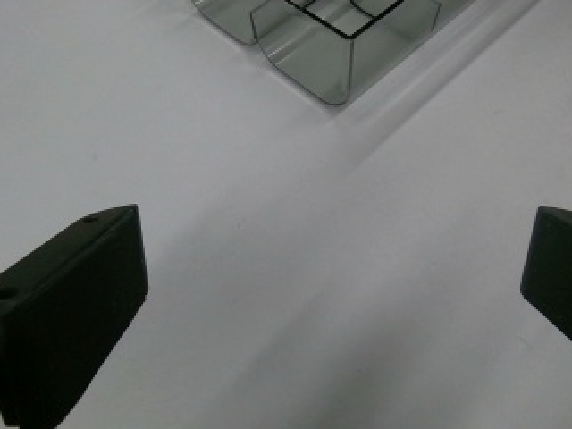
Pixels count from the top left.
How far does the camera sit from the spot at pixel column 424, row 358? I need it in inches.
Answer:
5.2 inches
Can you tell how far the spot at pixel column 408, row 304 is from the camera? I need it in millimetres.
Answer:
140 millimetres
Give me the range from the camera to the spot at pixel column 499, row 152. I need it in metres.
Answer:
0.163 metres
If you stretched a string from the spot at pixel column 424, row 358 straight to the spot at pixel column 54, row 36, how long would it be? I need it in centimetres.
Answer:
25.2 centimetres
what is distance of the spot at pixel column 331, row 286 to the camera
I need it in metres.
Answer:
0.146 metres
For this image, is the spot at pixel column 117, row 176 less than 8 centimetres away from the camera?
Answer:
no
